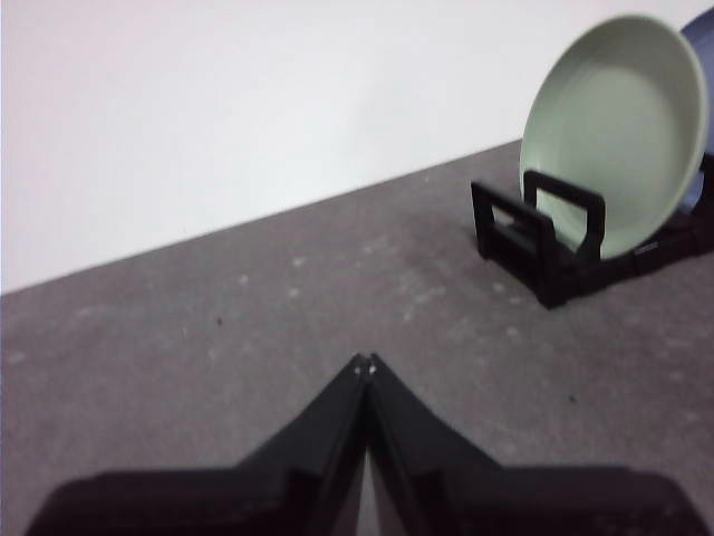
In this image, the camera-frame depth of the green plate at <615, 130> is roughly 16.9 in.
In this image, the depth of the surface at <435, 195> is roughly 26.4 in.
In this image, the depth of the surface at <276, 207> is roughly 29.3 in.
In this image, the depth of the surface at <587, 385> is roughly 12.6 in.
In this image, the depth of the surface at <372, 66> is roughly 27.7 in.
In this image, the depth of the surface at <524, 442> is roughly 11.5 in.
